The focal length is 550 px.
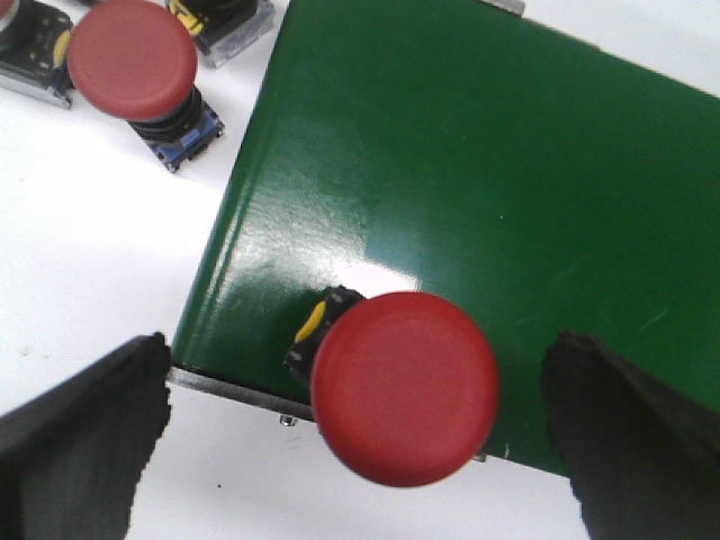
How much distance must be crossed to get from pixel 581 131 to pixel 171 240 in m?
0.173

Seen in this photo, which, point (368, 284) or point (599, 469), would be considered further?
point (368, 284)

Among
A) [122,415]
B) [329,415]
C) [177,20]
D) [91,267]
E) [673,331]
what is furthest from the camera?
[91,267]

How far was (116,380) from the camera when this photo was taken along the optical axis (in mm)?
86

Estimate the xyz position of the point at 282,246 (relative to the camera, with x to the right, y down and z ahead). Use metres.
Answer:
(-0.026, 0.001, 0.181)

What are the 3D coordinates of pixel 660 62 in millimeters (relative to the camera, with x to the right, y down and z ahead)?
(155, -95, 288)

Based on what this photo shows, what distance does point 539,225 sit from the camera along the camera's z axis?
0.196m

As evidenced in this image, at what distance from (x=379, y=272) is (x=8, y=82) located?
16.8cm

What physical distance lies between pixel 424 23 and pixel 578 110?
64mm

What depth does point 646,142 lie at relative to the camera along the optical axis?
0.669 feet

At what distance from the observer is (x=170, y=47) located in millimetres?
174

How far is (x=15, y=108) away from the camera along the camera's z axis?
237 mm

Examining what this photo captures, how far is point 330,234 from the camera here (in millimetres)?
184

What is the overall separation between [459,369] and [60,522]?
7.3cm

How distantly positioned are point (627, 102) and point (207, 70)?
0.175 meters

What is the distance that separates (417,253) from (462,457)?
8.7 centimetres

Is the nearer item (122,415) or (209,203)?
(122,415)

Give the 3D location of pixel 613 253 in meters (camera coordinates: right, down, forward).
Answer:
(0.091, 0.003, 0.199)

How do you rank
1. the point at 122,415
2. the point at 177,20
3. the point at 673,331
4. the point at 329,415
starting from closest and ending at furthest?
1. the point at 122,415
2. the point at 329,415
3. the point at 177,20
4. the point at 673,331

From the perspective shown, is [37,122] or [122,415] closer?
[122,415]

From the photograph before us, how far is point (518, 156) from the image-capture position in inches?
7.73

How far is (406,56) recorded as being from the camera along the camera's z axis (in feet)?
0.631

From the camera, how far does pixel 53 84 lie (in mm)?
216
